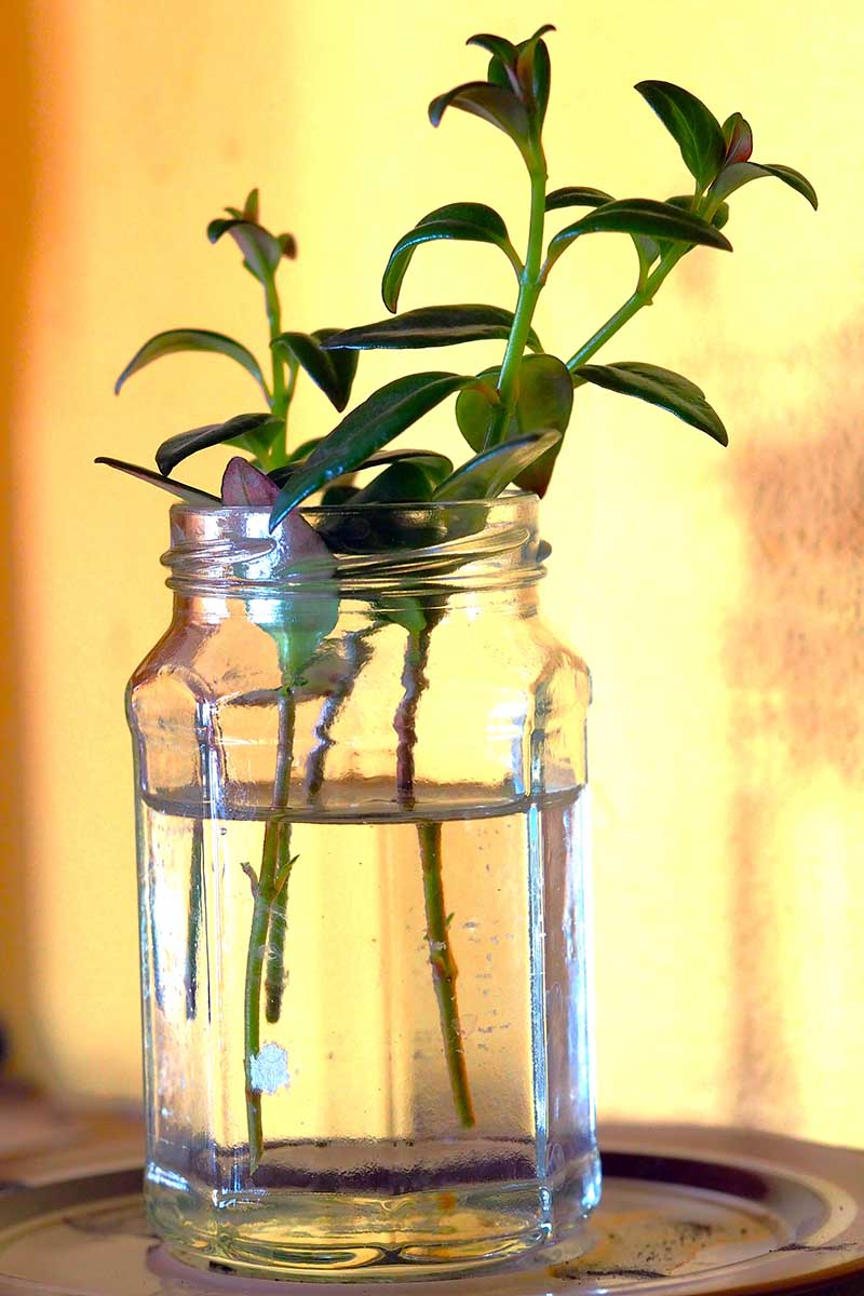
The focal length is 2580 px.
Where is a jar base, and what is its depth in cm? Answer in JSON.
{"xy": [374, 1229], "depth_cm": 43.8}
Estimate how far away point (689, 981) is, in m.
0.57
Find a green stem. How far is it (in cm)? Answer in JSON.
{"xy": [264, 913], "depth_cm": 44.8}
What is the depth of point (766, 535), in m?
0.56
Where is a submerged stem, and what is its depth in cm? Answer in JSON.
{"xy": [432, 868], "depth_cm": 44.6}
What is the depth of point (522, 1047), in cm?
45.6
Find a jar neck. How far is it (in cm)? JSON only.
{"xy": [356, 559], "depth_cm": 43.8}
